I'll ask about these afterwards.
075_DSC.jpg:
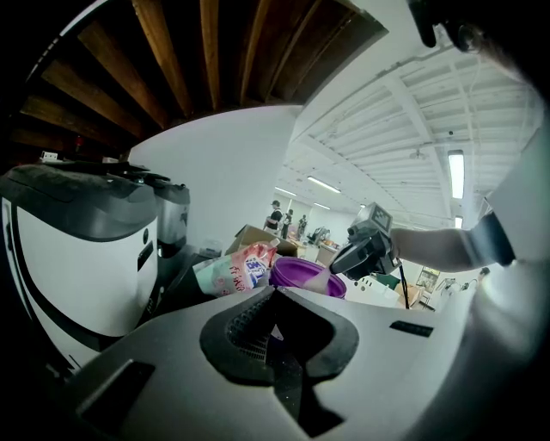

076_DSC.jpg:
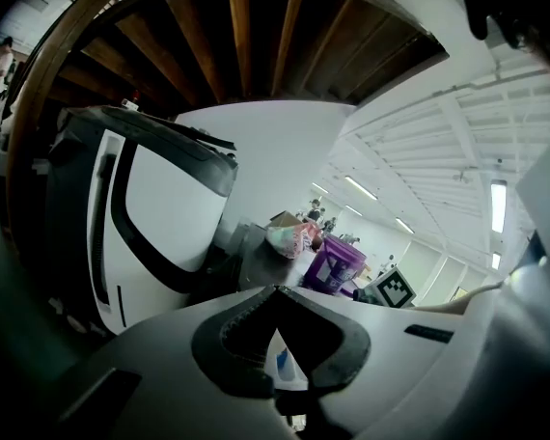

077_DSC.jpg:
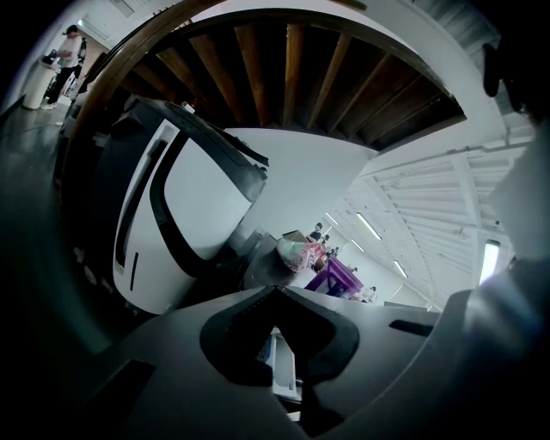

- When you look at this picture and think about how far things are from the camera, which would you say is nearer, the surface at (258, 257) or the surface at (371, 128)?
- the surface at (258, 257)
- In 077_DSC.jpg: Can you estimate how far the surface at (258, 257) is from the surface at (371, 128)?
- 1801mm
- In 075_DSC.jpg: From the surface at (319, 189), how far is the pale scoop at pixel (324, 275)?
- 4484mm
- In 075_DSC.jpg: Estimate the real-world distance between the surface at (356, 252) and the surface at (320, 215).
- 5680mm
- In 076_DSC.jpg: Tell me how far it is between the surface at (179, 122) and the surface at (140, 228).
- 1607mm
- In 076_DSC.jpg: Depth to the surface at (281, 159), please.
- 1529mm
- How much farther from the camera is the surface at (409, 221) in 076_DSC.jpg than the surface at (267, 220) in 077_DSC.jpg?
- 2276mm
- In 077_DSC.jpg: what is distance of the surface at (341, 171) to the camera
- 1516mm
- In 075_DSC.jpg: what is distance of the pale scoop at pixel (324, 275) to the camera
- 241mm
